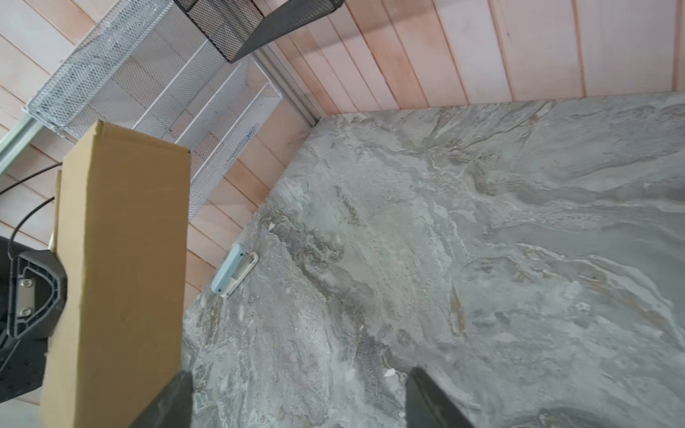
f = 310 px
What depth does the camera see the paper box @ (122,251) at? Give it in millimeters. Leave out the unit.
154
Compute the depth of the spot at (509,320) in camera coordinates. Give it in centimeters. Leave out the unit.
31.4
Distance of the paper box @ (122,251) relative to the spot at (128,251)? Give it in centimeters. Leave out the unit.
0.3
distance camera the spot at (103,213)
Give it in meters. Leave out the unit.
0.148
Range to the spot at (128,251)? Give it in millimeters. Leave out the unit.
156
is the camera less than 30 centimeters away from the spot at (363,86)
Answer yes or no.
No
